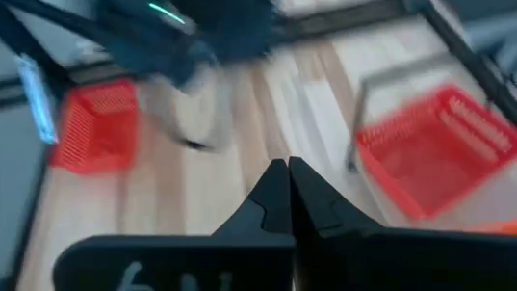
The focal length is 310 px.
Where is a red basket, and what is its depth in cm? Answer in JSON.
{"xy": [441, 145], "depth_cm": 41.1}
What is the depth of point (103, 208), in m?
0.47
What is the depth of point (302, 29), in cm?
62.2
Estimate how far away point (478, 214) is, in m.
0.38
